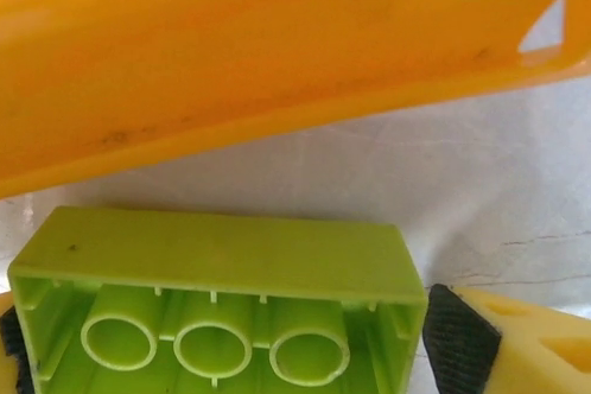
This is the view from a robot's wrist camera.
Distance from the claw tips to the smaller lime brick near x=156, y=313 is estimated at 2.1 centimetres.
